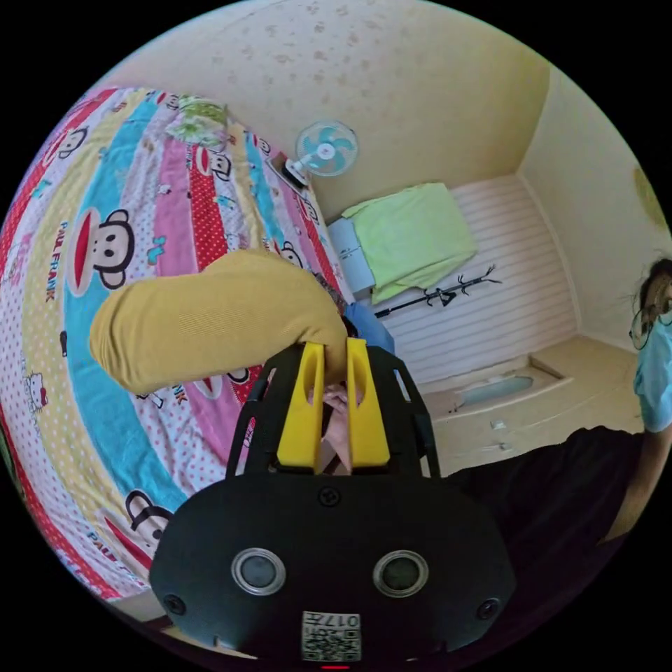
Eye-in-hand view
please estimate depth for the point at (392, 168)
approximately 1.493 m

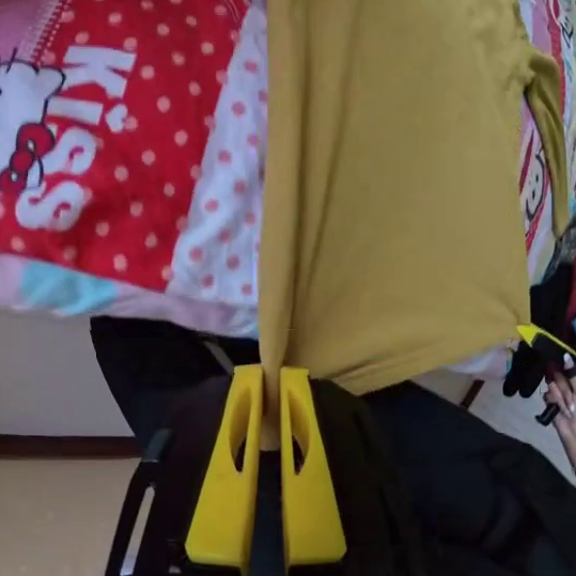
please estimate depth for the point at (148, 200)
approximately 0.200 m

